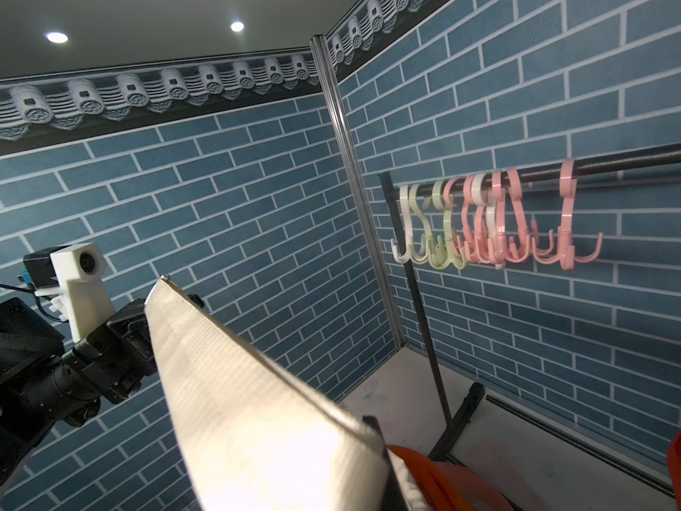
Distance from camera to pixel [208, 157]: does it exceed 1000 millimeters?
No
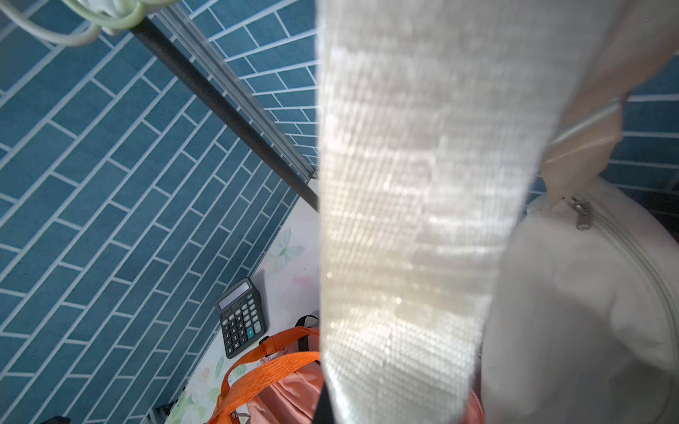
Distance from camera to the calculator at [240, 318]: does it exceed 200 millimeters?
Yes
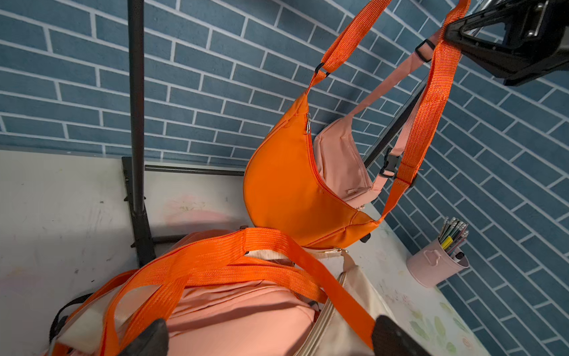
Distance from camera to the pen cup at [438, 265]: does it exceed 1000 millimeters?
No
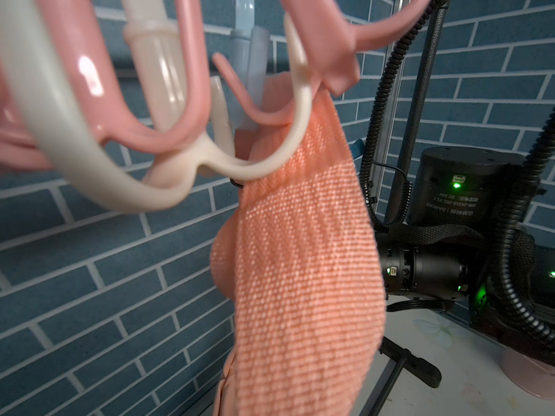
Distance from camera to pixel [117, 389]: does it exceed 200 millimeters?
Yes
